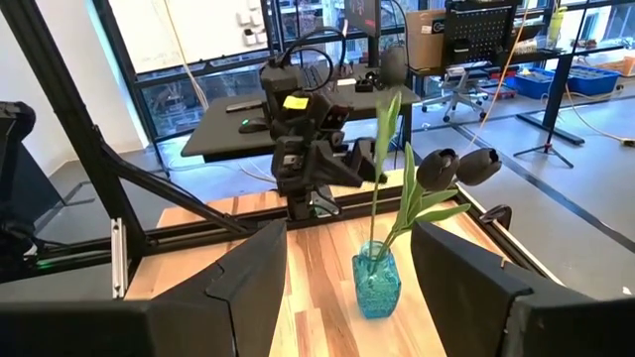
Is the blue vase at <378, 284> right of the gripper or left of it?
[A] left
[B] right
B
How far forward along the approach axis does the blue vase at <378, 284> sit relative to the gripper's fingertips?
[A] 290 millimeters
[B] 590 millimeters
A
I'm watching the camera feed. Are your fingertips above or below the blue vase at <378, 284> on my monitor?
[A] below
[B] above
B
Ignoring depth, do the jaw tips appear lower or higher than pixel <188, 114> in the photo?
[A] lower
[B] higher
A
